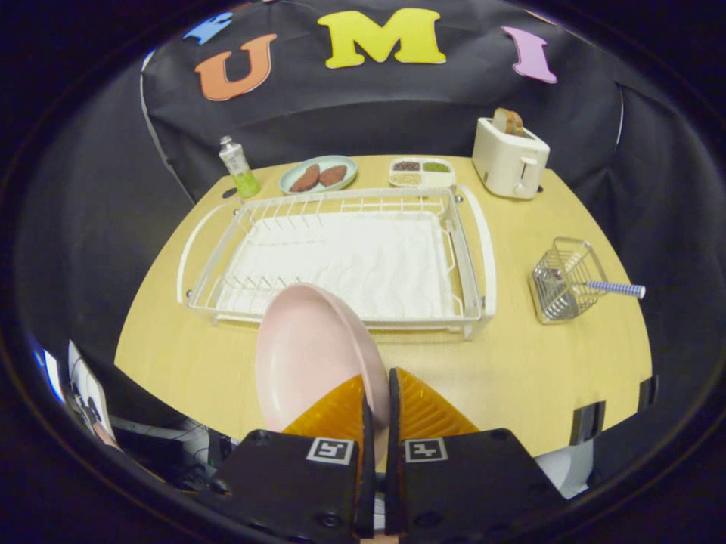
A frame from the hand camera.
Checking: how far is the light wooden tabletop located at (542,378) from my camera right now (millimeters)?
Roughly 227 millimeters from the viewpoint.

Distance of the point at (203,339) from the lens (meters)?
Around 0.31 meters.

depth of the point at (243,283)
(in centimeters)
It's 37 centimeters away.

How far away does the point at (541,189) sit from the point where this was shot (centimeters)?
Its depth is about 50 centimeters.

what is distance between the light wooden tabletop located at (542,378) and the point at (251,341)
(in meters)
~0.41 meters

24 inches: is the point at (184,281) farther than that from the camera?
nope

